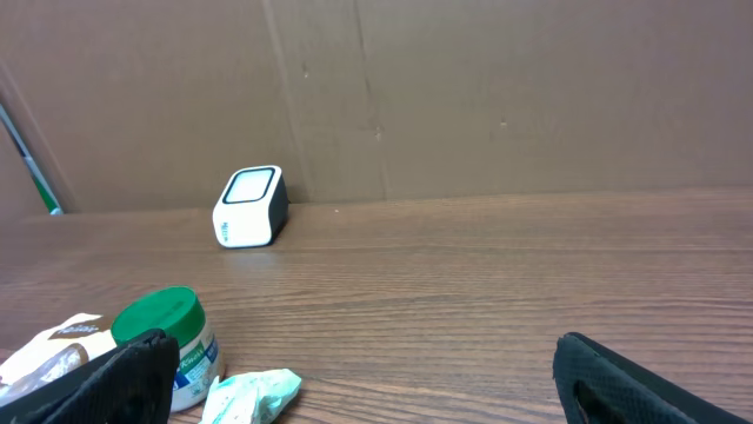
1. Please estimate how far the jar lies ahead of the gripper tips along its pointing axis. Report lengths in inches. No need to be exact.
7
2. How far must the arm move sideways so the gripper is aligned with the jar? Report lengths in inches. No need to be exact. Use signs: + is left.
+7
